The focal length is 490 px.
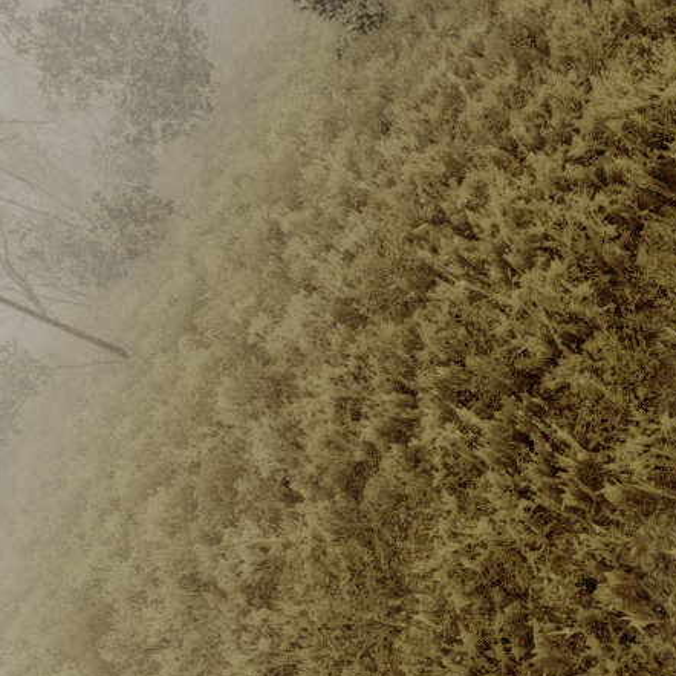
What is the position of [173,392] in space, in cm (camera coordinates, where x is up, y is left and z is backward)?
(-87, 267, -816)

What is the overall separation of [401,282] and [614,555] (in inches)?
113

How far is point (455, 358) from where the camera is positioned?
3979 millimetres

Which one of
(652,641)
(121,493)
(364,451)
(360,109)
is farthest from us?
(121,493)

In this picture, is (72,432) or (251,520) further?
(72,432)

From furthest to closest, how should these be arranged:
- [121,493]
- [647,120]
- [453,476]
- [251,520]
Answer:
[121,493] → [251,520] → [453,476] → [647,120]

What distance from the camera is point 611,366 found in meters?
2.71

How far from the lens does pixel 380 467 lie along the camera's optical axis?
397 cm

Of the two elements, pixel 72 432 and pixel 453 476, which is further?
pixel 72 432

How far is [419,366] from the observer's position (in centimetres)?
412

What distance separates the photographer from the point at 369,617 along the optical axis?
3280 millimetres

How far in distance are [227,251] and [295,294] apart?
121 inches

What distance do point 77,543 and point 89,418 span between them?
3680 mm

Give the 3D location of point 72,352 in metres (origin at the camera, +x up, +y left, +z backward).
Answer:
(-0.44, 8.55, -16.19)

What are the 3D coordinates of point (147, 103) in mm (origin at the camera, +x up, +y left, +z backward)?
(6527, 5253, -13479)

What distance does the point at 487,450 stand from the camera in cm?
321

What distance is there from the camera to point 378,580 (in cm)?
371

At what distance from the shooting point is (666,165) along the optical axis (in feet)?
10.3

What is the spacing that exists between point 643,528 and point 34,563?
33.7 feet

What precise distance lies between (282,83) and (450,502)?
34.2ft

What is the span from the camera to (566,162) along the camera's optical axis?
3.89 meters

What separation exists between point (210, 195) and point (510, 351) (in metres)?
9.31

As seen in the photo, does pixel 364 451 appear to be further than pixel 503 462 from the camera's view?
Yes
